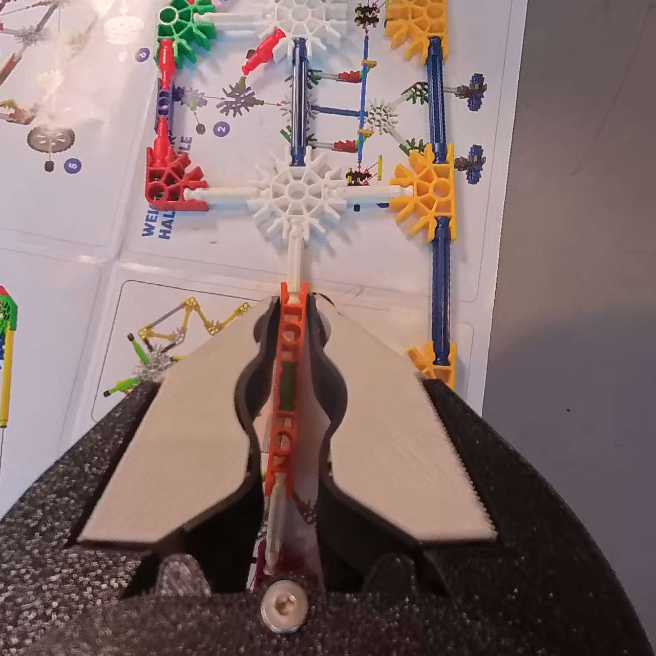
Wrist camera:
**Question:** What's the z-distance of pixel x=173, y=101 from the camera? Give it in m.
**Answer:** about 0.169 m

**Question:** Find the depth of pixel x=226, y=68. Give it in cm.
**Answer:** about 17.3 cm

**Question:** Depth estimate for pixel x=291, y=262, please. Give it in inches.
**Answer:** about 6.0 in

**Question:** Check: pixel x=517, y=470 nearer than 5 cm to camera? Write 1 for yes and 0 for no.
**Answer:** 0

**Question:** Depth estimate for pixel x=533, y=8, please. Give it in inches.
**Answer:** about 7.1 in

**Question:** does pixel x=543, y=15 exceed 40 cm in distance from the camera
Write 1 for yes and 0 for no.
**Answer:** 0

